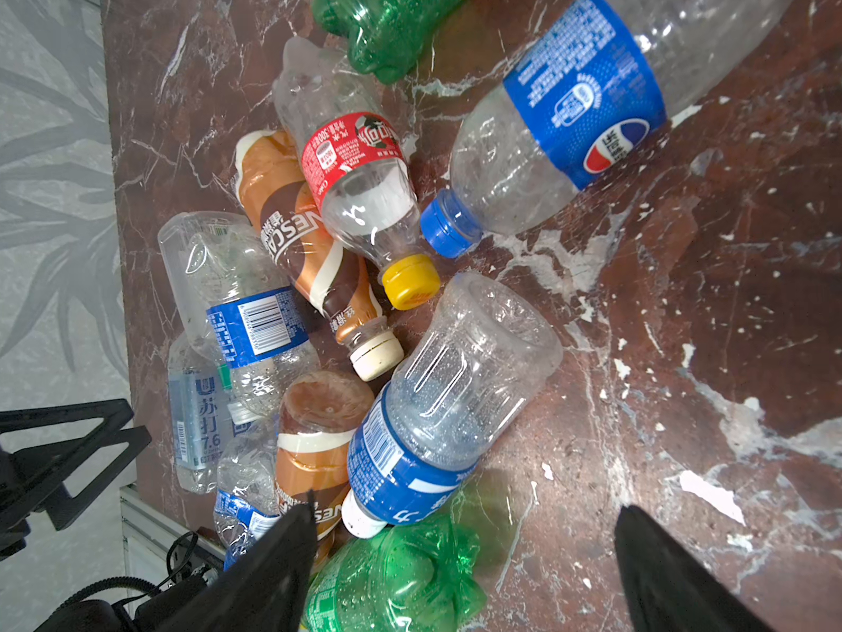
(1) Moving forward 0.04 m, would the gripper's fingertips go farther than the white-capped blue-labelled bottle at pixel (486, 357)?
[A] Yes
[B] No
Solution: B
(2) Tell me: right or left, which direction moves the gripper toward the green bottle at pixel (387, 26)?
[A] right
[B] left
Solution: B
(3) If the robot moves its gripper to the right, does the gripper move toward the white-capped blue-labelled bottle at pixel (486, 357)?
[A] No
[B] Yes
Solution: B
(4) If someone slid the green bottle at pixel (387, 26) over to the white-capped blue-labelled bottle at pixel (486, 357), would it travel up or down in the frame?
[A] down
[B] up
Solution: A
